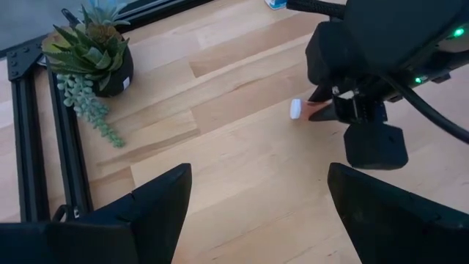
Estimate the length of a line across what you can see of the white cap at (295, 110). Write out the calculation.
True size ≈ 3.0 cm
Edge pixels: (295, 99), (295, 119)
Size in the image = 119 - 99 = 20 px
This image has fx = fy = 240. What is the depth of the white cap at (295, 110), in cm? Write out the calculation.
Distance from the camera = focal length × true size / size in the image = 240 × 3.0 / 20 = 36.0 cm
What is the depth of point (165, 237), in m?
0.080
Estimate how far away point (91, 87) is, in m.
0.314
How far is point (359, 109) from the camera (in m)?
0.243
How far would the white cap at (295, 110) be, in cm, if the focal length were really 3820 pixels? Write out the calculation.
Distance from the camera = focal length × true size / size in the image = 3820 × 3.0 / 20 = 573.0 cm
